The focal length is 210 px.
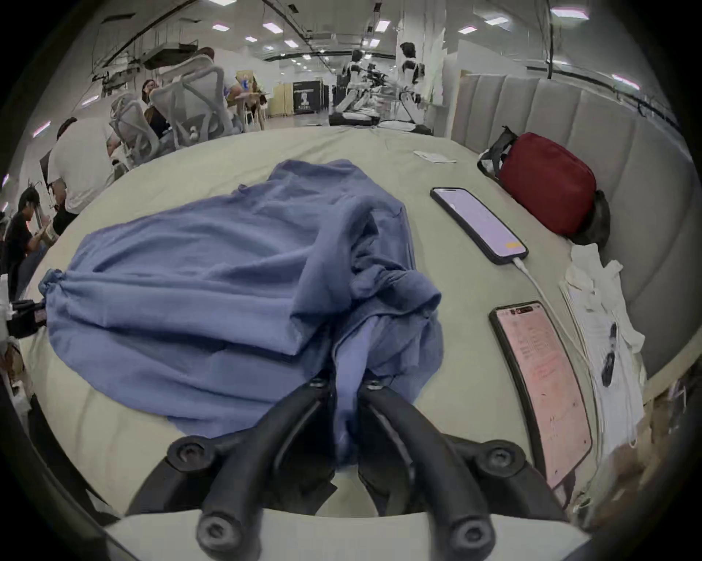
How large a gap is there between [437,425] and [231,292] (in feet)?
0.525

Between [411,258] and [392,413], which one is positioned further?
[411,258]

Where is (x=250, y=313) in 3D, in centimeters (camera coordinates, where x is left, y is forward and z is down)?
(6.2, 11.7, 2.0)

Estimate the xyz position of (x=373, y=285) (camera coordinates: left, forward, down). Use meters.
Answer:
(-0.013, 0.126, 0.003)

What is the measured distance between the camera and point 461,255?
19.9cm

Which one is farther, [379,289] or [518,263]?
[518,263]

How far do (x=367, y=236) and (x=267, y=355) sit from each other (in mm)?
111

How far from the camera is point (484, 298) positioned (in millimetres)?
162

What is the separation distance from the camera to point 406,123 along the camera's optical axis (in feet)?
7.075

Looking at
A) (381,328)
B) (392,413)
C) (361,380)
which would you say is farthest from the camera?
(381,328)

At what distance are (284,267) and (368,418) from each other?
0.363ft

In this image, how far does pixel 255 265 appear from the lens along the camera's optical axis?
0.141m

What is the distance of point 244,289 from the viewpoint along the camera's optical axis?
0.450ft

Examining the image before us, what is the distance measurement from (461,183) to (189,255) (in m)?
0.445

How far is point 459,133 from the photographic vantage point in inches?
26.23

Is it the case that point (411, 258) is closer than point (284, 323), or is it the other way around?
point (284, 323)

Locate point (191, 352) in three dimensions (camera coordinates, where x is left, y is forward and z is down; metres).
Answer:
(0.106, 0.106, 0.047)

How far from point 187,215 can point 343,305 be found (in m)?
0.246

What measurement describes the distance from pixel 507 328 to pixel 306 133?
77.9 cm

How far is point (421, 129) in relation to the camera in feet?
6.863

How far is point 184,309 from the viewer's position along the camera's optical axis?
111 millimetres

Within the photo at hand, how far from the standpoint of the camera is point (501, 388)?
10.8cm

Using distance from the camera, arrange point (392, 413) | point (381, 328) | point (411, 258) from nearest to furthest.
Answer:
point (392, 413)
point (381, 328)
point (411, 258)
